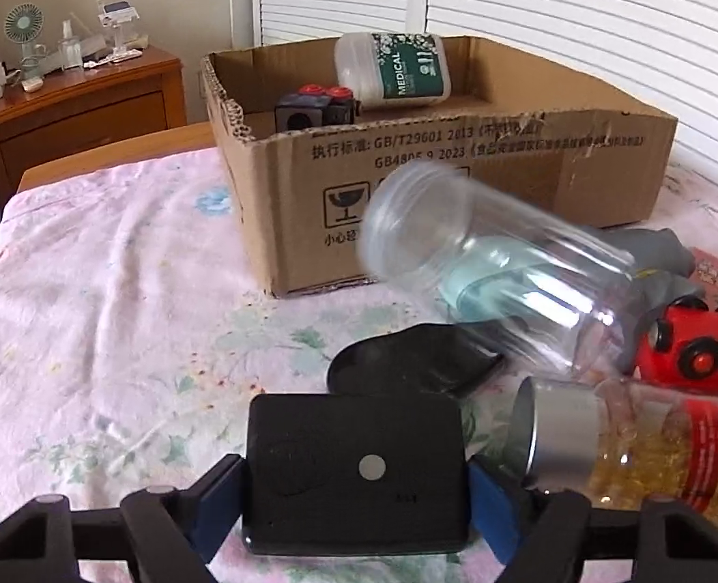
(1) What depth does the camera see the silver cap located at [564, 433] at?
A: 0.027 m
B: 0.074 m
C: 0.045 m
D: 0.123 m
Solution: D: 0.123 m
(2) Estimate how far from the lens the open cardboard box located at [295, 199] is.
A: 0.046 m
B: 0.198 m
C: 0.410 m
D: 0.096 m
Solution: B: 0.198 m
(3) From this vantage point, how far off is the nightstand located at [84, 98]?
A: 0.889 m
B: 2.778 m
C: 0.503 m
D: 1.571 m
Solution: A: 0.889 m
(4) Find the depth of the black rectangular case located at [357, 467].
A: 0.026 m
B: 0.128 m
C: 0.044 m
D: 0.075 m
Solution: B: 0.128 m
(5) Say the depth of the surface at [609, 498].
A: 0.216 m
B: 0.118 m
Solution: B: 0.118 m
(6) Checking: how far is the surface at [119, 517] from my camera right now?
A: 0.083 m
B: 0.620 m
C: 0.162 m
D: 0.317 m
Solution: A: 0.083 m
